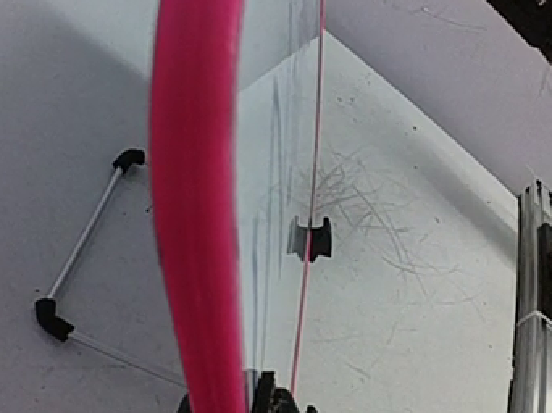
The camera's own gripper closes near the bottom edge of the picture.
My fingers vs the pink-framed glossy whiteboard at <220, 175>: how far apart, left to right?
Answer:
0.2 centimetres to the left
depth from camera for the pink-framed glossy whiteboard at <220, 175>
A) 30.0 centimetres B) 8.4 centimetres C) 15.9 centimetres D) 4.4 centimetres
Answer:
D
